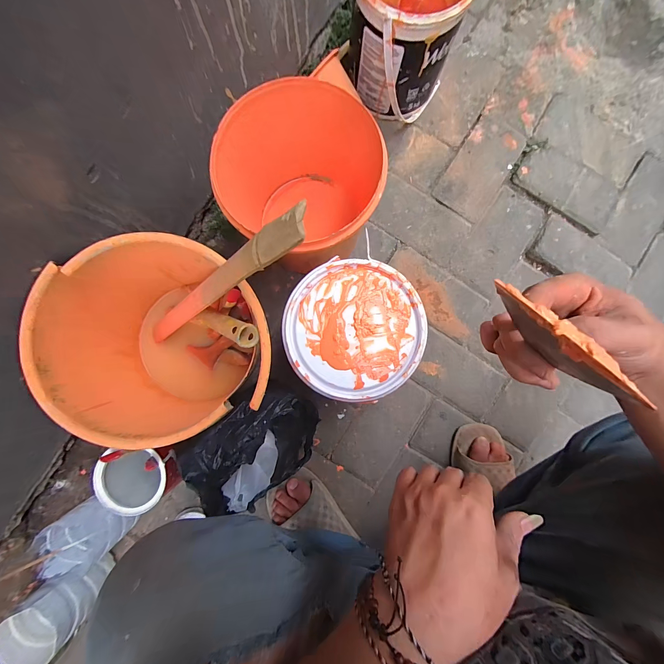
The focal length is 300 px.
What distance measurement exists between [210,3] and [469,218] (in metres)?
0.490

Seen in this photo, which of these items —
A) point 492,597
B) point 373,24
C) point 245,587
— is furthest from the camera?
point 373,24

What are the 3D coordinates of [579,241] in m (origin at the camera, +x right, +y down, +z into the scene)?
(0.481, -0.175, 0.582)

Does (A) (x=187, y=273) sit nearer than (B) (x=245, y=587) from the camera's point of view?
No

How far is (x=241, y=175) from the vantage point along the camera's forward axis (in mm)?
451

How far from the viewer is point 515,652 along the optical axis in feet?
0.657

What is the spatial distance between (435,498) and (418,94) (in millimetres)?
646

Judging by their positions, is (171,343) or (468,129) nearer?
(171,343)

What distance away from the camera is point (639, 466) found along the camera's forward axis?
0.947ft

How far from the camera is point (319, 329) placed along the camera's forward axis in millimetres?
373

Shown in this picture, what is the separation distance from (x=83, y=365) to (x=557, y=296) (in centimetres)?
48.7

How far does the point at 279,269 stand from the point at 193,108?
0.258 metres

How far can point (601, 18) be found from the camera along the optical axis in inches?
27.16

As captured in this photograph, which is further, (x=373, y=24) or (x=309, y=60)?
(x=309, y=60)

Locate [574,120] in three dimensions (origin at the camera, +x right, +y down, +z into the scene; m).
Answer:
(0.478, -0.417, 0.591)

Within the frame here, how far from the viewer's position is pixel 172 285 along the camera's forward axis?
19.33 inches

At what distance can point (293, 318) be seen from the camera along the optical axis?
1.228ft

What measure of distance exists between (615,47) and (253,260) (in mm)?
1007

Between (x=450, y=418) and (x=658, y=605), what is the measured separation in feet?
1.030

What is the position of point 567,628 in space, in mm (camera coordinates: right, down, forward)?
(156, 196, 199)

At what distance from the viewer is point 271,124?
43.3 centimetres

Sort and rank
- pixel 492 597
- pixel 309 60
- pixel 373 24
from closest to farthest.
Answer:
pixel 492 597
pixel 373 24
pixel 309 60

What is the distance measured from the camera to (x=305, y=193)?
55.9 centimetres
